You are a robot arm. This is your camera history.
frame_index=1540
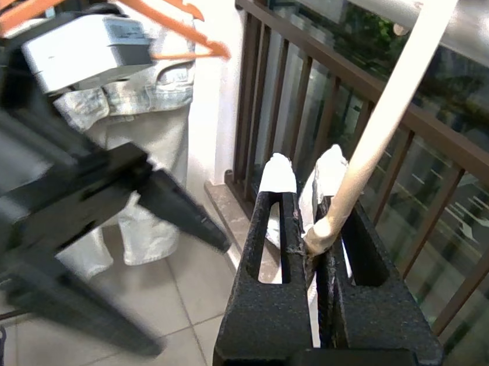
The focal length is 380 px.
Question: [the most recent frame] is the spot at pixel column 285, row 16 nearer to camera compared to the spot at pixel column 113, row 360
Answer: yep

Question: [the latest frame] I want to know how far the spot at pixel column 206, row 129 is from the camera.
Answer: about 165.3 cm

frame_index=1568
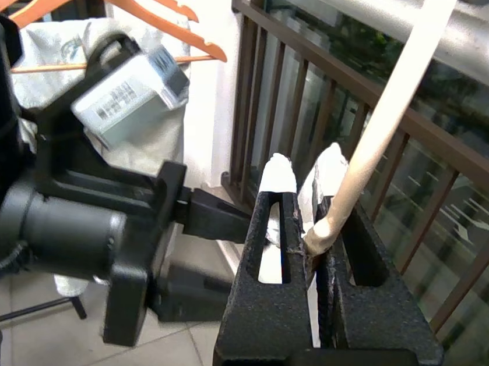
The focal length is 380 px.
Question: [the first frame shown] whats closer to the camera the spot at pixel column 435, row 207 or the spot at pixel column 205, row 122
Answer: the spot at pixel column 435, row 207

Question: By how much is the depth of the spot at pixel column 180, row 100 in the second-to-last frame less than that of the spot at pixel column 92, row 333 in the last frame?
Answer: 48.4 cm

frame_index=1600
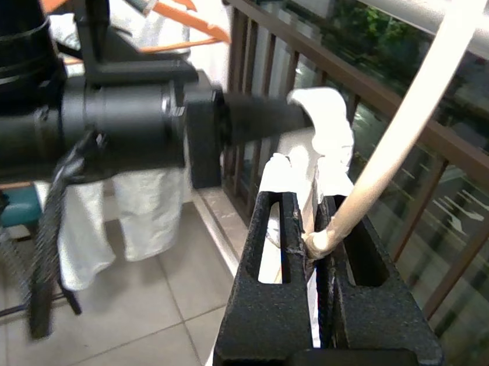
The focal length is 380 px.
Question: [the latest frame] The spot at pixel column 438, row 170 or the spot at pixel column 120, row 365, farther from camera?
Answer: the spot at pixel column 120, row 365

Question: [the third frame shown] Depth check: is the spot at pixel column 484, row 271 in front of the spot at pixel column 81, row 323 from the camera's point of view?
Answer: yep

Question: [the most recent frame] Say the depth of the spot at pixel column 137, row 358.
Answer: about 138.4 cm

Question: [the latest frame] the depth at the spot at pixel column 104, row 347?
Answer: about 141.4 cm

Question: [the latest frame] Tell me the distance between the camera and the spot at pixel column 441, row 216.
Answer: about 69.7 cm

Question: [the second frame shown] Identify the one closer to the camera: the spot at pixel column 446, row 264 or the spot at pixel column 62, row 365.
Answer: the spot at pixel column 446, row 264

